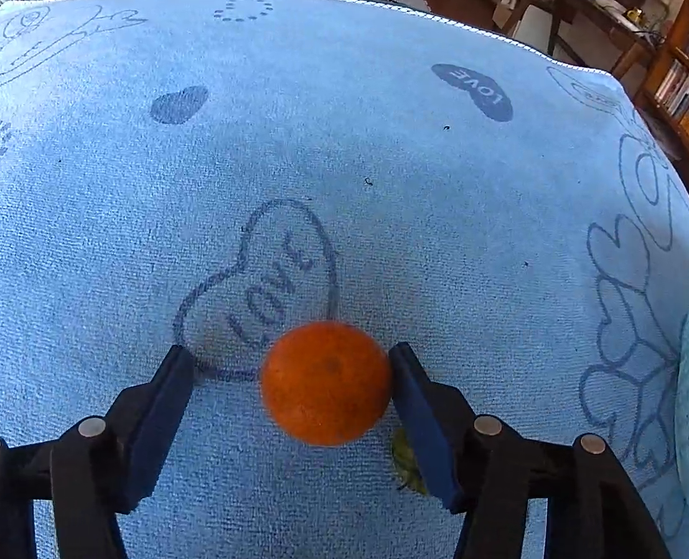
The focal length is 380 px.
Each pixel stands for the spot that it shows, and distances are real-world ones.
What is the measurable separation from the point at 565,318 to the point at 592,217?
0.088m

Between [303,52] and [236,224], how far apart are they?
0.163 metres

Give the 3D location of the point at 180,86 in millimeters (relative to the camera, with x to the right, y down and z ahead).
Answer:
(-95, -115, 192)

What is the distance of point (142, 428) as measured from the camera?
7.3cm

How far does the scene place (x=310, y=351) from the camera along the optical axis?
0.106m

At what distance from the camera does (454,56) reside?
0.290 meters

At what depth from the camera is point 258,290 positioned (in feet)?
0.471

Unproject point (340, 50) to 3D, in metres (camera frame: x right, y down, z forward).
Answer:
(0.002, -0.170, 0.250)

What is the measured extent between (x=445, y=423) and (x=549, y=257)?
14.3 cm

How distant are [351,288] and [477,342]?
0.058m

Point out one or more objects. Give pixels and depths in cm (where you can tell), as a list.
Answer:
- blue towel [58,227]: 13.2 cm
- green tomato [403,454]
- orange [325,381]: 10.2 cm

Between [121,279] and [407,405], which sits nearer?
[407,405]

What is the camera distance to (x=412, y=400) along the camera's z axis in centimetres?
10.0

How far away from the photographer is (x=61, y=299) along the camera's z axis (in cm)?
11.9

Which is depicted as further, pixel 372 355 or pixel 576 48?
pixel 576 48

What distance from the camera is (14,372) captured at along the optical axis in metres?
0.100

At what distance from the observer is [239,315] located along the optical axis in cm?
13.7

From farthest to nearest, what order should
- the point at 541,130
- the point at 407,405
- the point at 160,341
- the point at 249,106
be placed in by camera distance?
the point at 541,130 → the point at 249,106 → the point at 160,341 → the point at 407,405
